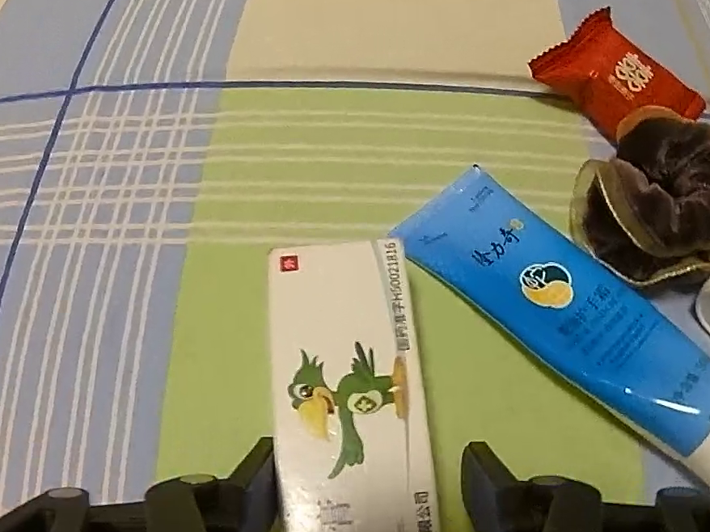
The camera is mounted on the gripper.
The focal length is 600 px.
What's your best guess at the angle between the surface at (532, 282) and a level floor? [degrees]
11°

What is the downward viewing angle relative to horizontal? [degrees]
64°

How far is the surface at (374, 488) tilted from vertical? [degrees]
89°

